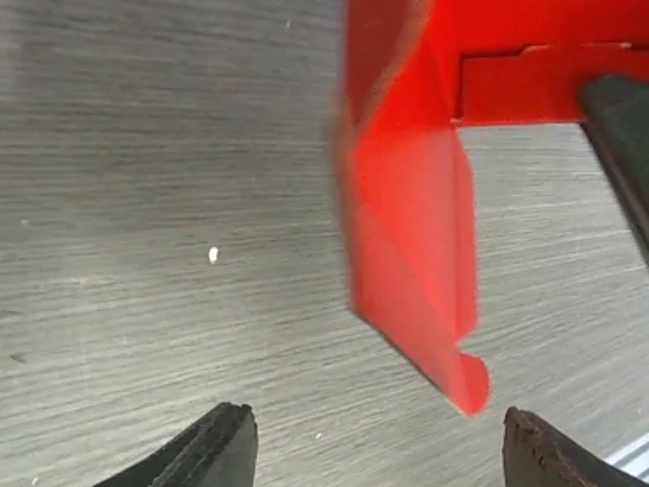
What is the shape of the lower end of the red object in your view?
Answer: It is a thin, flat flap that narrows downwards and ends in a small rounded tab.
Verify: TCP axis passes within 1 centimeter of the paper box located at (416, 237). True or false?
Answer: False
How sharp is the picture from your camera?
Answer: Soft and somewhat blurry
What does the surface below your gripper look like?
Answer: It is a greyish surface with a streaky, wood-like grain and a few small pale specks.
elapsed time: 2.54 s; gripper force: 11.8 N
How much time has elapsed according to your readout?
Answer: The elapsed time is 2.54 s.
